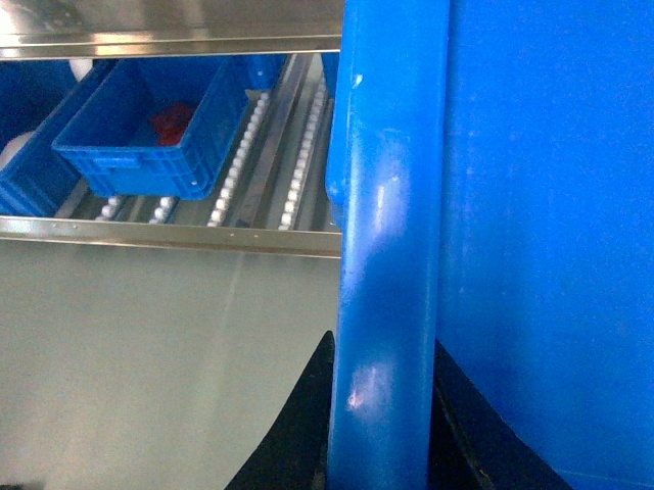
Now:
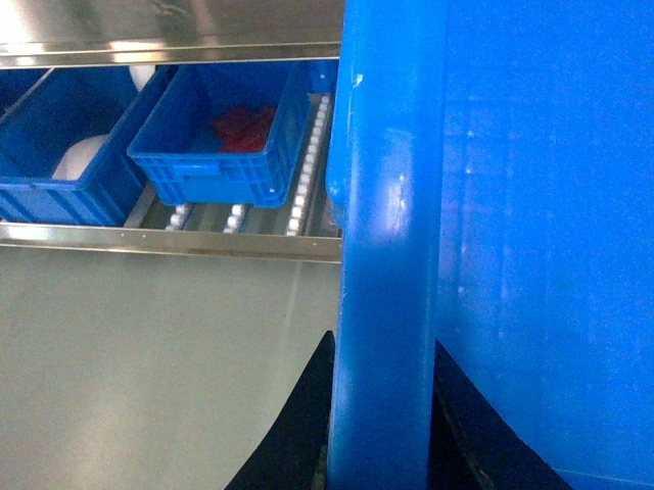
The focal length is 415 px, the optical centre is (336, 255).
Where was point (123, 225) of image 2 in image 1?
[54, 215]
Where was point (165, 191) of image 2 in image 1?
[94, 183]
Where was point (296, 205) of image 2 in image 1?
[221, 198]
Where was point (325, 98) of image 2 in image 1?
[264, 94]
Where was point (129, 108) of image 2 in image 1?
[61, 102]
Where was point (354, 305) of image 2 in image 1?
moved
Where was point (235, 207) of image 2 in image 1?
[163, 199]
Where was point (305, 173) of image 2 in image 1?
[234, 166]
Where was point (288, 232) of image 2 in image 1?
[211, 223]
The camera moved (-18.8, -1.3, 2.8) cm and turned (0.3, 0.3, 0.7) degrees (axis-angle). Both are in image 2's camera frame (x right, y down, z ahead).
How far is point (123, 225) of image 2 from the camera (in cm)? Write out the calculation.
Same point in image 1: (54, 215)
Lens distortion: small
Without the rotation = (54, 215) rotated by (-0.3, -0.3, -0.7) degrees = (50, 221)
Shift in x = 50 - 123 = -73 px
Pixels from centre = 50 - 336 = -286 px
Depth = (focal length × move right - pixels from centre × move ahead) / shift = (415 × (-18.8) - (-286) × 2.8) / (-73) = (-7802 - (-800.8)) / (-73) = -7001.2 / (-73) = 95.9 cm
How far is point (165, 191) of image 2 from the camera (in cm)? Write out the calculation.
Same point in image 1: (94, 183)
Lens distortion: small
Without the rotation = (94, 183) rotated by (-0.3, -0.3, -0.7) degrees = (90, 188)
Shift in x = 90 - 165 = -75 px
Pixels from centre = 90 - 336 = -246 px
Depth = (focal length × move right - pixels from centre × move ahead) / shift = (415 × (-18.8) - (-246) × 2.8) / (-75) = (-7802 - (-688.8)) / (-75) = -7113.2 / (-75) = 94.8 cm
